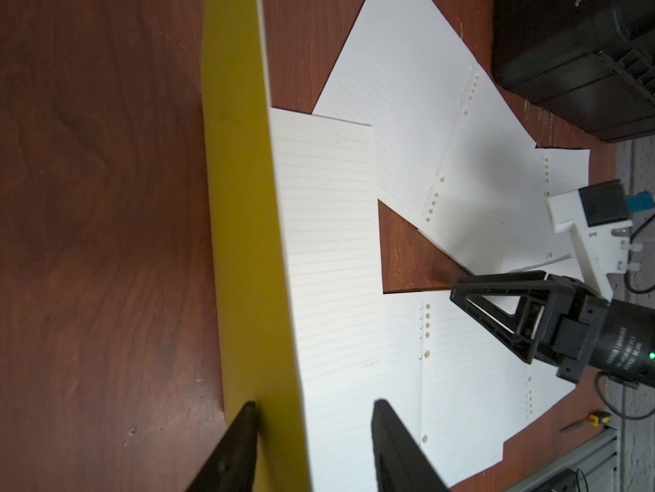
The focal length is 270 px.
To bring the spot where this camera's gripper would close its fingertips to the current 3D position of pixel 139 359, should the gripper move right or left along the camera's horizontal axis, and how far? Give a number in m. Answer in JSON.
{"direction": "left", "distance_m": 0.118}

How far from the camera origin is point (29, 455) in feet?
0.480

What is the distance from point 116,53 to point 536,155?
487 millimetres

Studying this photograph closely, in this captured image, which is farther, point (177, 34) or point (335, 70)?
point (335, 70)

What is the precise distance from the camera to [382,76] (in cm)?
26.6

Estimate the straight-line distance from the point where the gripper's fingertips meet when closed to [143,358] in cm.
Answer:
14.1

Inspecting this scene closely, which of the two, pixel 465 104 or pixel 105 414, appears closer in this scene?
pixel 105 414

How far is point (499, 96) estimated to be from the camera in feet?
1.170

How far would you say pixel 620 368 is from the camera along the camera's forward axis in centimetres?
22.2

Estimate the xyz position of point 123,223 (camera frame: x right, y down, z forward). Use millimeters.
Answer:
(-128, -13, 168)

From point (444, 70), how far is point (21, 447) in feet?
1.449

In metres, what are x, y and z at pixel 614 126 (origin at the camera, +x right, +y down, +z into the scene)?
(0.460, -0.179, 0.457)

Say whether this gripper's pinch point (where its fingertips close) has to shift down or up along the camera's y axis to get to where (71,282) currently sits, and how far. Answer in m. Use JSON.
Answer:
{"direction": "up", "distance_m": 0.032}

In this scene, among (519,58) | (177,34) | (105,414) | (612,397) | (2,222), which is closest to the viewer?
(2,222)

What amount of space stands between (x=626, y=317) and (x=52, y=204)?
40.5cm

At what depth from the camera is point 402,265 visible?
280 millimetres

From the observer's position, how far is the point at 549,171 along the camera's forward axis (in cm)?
41.9

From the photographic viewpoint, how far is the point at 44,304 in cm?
15.0

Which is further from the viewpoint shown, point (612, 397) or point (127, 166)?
point (612, 397)

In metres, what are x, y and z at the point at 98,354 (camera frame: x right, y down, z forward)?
(-0.139, 0.061, 0.162)

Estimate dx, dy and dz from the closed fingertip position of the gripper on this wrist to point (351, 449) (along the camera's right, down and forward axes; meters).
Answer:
(0.025, 0.122, 0.154)

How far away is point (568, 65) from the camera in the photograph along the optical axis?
0.312 metres

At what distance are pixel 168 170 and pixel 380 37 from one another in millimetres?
225

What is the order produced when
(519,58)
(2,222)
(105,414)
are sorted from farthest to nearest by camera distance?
(519,58) > (105,414) > (2,222)

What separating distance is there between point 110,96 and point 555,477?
68.6 cm

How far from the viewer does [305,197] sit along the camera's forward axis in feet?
0.743

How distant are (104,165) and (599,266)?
1.201ft
